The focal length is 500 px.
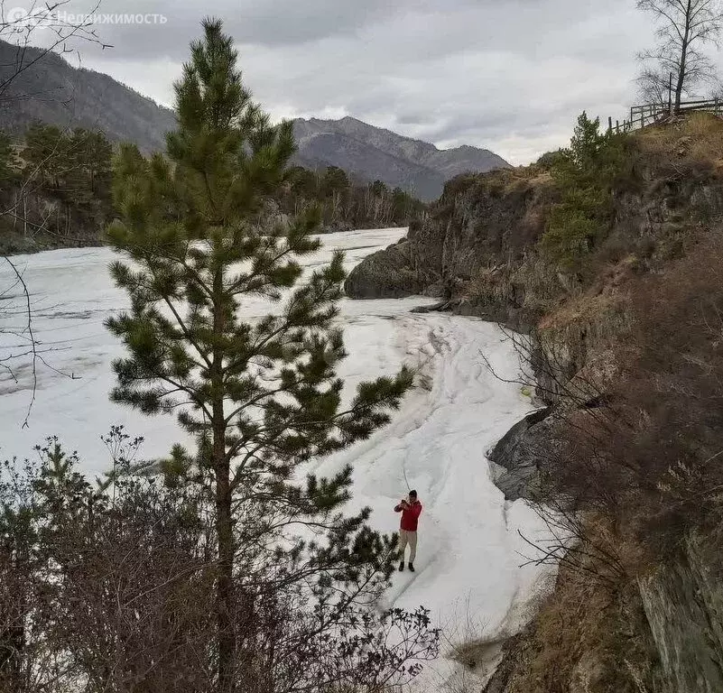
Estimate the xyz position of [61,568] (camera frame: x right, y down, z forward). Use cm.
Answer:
(-348, 257, 584)

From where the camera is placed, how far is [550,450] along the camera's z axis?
9117 mm

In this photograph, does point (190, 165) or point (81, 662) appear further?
point (190, 165)

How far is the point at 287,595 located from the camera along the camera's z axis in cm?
647

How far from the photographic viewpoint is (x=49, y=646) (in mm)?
4207

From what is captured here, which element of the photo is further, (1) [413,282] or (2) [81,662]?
(1) [413,282]

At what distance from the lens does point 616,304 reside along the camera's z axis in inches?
559

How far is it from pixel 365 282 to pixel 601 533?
31902mm

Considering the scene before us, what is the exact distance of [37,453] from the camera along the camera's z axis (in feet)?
46.0

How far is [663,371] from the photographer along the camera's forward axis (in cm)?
813

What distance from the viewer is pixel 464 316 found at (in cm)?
3123

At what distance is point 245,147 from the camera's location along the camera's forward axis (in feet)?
23.2

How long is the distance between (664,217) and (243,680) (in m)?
20.8

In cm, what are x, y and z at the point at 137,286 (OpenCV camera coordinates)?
(-292, -78, 656)

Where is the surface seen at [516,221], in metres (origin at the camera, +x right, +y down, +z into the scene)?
(10.02, -8.07, 32.47)

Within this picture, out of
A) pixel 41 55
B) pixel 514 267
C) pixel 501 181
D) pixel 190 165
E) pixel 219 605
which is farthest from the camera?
pixel 501 181

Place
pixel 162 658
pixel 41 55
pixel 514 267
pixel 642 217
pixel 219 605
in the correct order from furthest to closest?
1. pixel 514 267
2. pixel 642 217
3. pixel 219 605
4. pixel 162 658
5. pixel 41 55

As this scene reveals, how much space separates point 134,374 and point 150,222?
1.84 metres

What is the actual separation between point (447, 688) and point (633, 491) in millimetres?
3836

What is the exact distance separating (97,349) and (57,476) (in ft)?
51.4

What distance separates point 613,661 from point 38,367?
21.3 m

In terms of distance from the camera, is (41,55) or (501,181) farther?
(501,181)

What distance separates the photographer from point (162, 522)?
641cm
